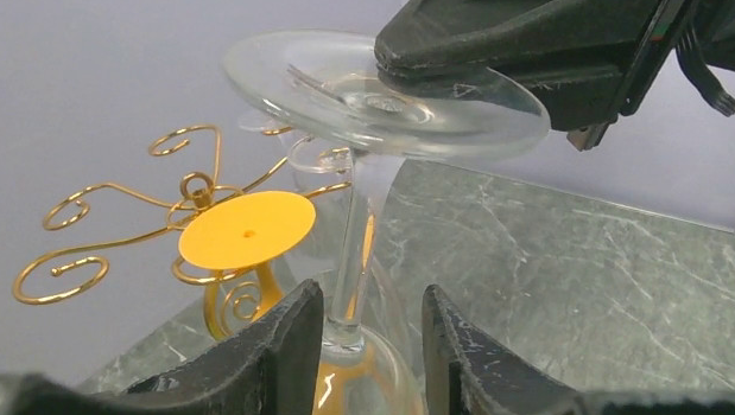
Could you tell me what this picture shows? Dark robot grippers are around an upside-down clear stemmed glass, next to a gold stand with curled wire arms and a yellow-orange disc.
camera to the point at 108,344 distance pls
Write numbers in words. Seventy-two centimetres
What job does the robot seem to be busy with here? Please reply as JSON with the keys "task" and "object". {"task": "handling an upside-down stemmed glass beside a rack", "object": "stemmed glass"}
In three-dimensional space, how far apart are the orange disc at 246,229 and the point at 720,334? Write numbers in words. Fifty-eight centimetres
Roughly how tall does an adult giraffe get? An adult giraffe usually stands about 4.3 to 5.5 metres tall.
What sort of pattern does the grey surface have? Marble-like pale veins
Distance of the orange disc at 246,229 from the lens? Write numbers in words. Twenty-nine centimetres
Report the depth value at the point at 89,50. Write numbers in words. Sixty-two centimetres
